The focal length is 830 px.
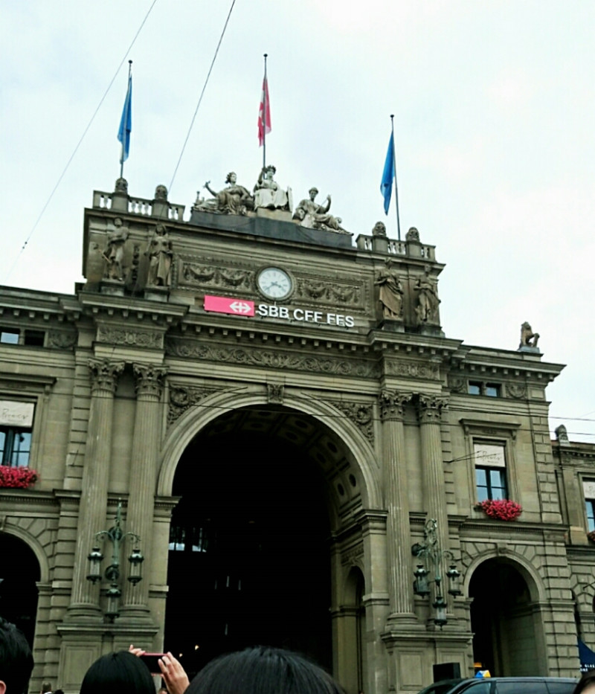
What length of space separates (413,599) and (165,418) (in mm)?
12307

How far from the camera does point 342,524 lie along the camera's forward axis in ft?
125

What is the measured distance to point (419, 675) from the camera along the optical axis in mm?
31375

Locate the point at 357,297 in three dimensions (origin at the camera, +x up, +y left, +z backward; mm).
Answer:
(2261, -2757, -38000)

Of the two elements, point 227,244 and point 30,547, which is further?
point 227,244

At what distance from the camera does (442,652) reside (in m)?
32.1

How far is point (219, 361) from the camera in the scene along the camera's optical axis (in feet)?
114

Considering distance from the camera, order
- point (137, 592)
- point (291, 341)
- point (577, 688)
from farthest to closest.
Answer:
point (291, 341)
point (137, 592)
point (577, 688)

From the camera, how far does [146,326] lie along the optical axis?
33500 millimetres

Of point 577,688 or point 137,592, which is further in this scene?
point 137,592

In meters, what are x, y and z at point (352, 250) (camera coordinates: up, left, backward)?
(4.52, -2.55, -38.56)

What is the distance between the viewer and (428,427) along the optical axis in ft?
119

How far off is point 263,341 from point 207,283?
3.71 m

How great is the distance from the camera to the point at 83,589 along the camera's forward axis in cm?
2944

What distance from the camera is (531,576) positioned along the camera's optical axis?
36.8 m

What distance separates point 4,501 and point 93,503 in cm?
338

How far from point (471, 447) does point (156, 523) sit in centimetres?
1501

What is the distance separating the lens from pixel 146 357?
33219 mm

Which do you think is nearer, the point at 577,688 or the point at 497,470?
the point at 577,688

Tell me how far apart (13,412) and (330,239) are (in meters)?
16.3

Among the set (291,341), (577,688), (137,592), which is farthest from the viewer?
(291,341)

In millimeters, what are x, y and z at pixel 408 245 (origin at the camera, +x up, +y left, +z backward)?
(4967, -5420, -40219)

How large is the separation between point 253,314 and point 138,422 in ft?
22.8
